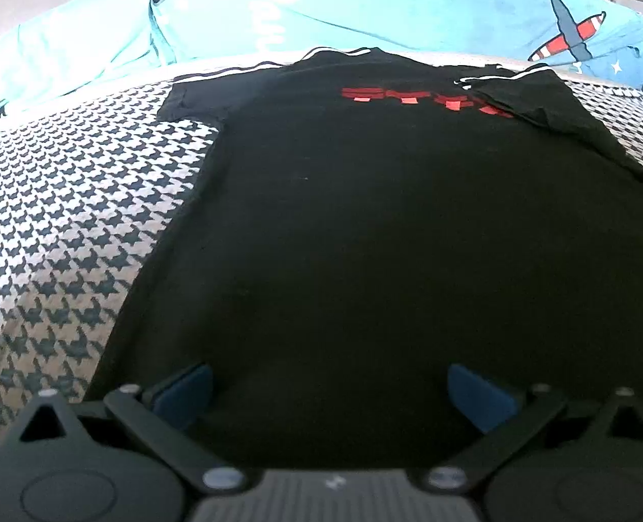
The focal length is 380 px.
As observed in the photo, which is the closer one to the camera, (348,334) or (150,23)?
(348,334)

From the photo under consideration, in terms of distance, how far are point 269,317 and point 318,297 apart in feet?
0.08

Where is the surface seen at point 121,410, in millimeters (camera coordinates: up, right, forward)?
(-36, -49, 78)

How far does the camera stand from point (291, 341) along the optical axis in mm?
161

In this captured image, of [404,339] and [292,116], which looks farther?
[292,116]

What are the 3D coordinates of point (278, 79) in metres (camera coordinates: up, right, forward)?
(0.199, -0.048, 0.380)

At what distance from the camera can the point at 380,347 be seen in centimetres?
15.8

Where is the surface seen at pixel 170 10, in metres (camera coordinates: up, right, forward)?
(0.354, -0.214, 0.417)

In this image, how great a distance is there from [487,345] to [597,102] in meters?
0.45

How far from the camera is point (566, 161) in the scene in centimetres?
25.8

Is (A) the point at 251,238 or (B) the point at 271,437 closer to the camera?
(B) the point at 271,437

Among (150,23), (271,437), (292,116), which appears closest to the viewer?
(271,437)

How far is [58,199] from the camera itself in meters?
0.27

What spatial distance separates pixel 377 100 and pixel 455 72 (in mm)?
137

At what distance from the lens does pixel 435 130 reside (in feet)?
0.96

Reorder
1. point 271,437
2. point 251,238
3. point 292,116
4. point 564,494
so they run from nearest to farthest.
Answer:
point 564,494 → point 271,437 → point 251,238 → point 292,116

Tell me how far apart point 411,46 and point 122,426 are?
54.2cm

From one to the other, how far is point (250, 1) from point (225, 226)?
394mm

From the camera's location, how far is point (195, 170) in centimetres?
28.1

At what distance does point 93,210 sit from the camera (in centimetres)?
25.3

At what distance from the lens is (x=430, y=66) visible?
1.291 ft

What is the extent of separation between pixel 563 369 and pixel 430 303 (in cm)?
7.2

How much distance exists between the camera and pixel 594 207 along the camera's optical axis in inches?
8.59
